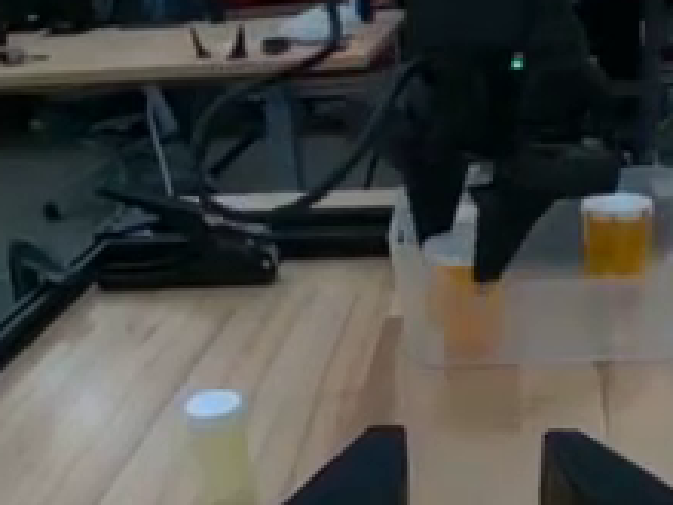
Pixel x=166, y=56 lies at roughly 2.374 meters from the camera.
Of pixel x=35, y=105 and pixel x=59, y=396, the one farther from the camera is pixel x=35, y=105.
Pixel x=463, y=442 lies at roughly 0.515 meters from the camera.
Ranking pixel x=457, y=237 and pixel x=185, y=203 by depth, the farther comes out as pixel x=185, y=203.
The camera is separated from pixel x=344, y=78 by 2.196 meters.
